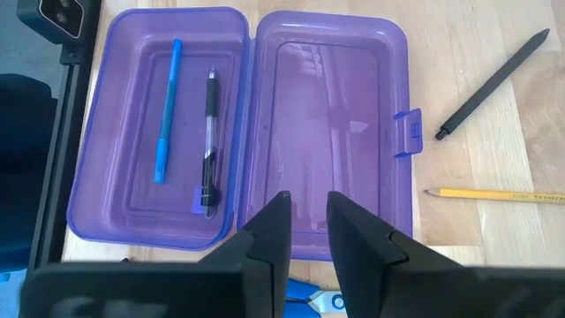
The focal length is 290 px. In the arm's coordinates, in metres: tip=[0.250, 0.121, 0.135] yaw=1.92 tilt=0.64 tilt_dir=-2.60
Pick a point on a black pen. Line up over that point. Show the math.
Black pen: at (209, 142)
Going straight down, the gripper lands at: (317, 223)
Offset right in the image ≈ -0.098 m
Offset up in the image ≈ 0.074 m
Image right, in the arm's axes = (cos(yaw), sin(yaw)) = (cos(1.92), sin(1.92)) = (-0.342, 0.940)
Image up, in the arm's axes = (-sin(yaw), cos(yaw)) = (-0.940, -0.342)
Move = offset right × image right + offset up × image up = -0.098 × (-0.342, 0.940) + 0.074 × (-0.940, -0.342) = (-0.036, -0.117) m
Target = tip + move = (0.250, 0.121) + (-0.036, -0.117) = (0.214, 0.004) m
Distance to move = √((-0.036)² + (-0.117)²) = 0.122 m
Lined up to begin with (within 0.02 m)? 0.122 ≥ 0.02, so no
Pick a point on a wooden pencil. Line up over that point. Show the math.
Wooden pencil: at (494, 193)
Going straight down, the gripper lands at: (317, 223)
Offset right in the image ≈ 0.147 m
Offset up in the image ≈ 0.023 m
Image right, in the arm's axes = (cos(yaw), sin(yaw)) = (cos(1.92), sin(1.92)) = (-0.342, 0.940)
Image up, in the arm's axes = (-sin(yaw), cos(yaw)) = (-0.940, -0.342)
Move = offset right × image right + offset up × image up = 0.147 × (-0.342, 0.940) + 0.023 × (-0.940, -0.342) = (-0.072, 0.130) m
Target = tip + move = (0.250, 0.121) + (-0.072, 0.130) = (0.178, 0.251) m
Distance to move = √((-0.072)² + 0.130²) = 0.149 m
Lined up to begin with (within 0.02 m)? 0.149 ≥ 0.02, so no
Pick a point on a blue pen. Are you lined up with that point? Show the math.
Blue pen: at (166, 109)
Going straight down, the gripper lands at: (317, 223)
Offset right in the image ≈ -0.144 m
Offset up in the image ≈ 0.109 m
Image right, in the arm's axes = (cos(yaw), sin(yaw)) = (cos(1.92), sin(1.92)) = (-0.342, 0.940)
Image up, in the arm's axes = (-sin(yaw), cos(yaw)) = (-0.940, -0.342)
Move = offset right × image right + offset up × image up = -0.144 × (-0.342, 0.940) + 0.109 × (-0.940, -0.342) = (-0.053, -0.173) m
Target = tip + move = (0.250, 0.121) + (-0.053, -0.173) = (0.197, -0.052) m
Distance to move = √((-0.053)² + (-0.173)²) = 0.181 m
Lined up (within 0.02 m)? 0.181 ≥ 0.02, so no
